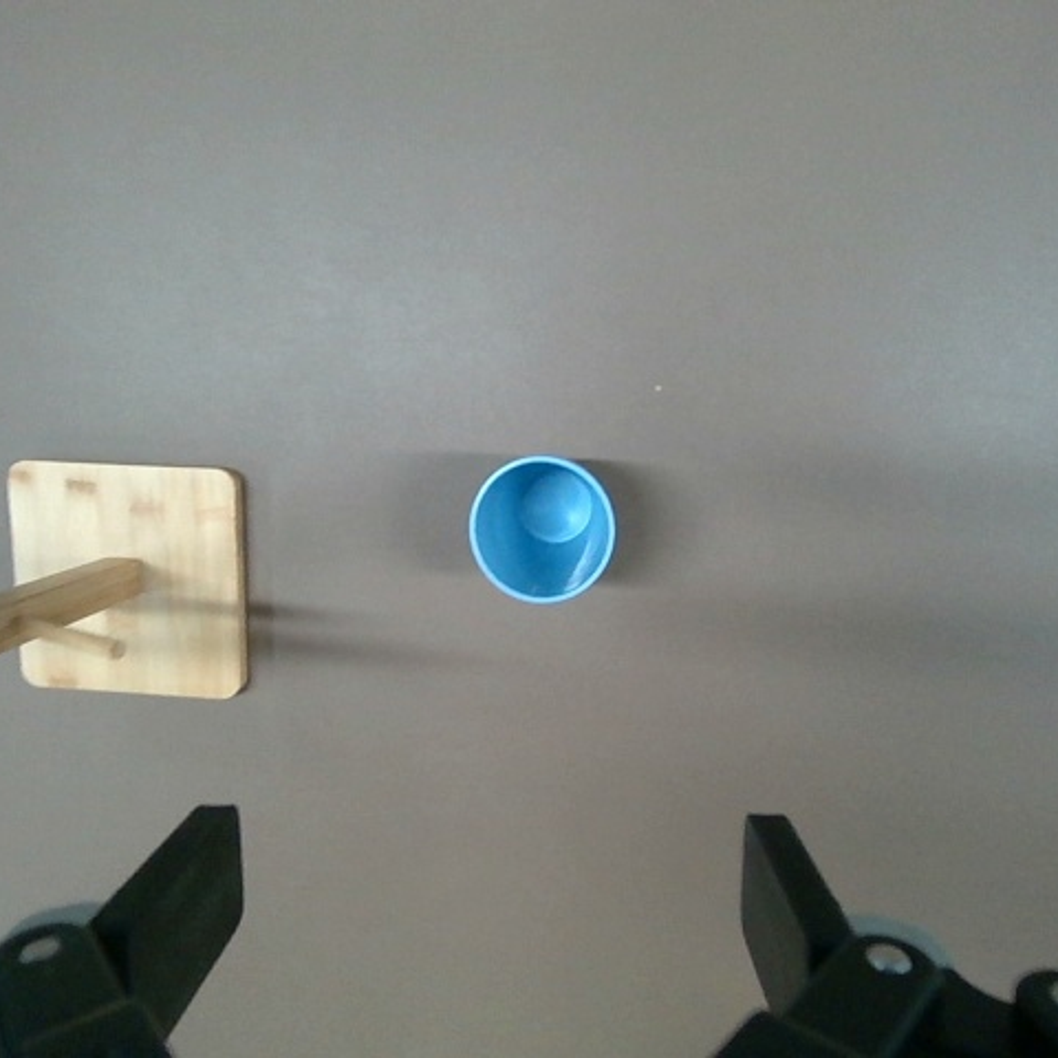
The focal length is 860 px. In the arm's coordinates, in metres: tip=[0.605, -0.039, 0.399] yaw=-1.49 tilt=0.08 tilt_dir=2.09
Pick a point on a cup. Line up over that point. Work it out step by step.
Cup: at (541, 532)
Spot straight below the gripper: (573, 575)
Offset right in the image ≈ -0.024 m
Offset up in the image ≈ 0.016 m
Image right, in the arm's axes = (cos(yaw), sin(yaw)) = (cos(-1.49), sin(-1.49)) = (0.081, -0.997)
Image up, in the arm's axes = (-sin(yaw), cos(yaw)) = (0.997, 0.081)
Move = offset right × image right + offset up × image up = -0.024 × (0.081, -0.997) + 0.016 × (0.997, 0.081) = (0.014, 0.025) m
New position = tip + move = (0.605, -0.039) + (0.014, 0.025) = (0.619, -0.014) m
Distance to move = √(0.014² + 0.025²) = 0.029 m
Already lined up (within 0.02 m)? 0.029 ≥ 0.02, so no
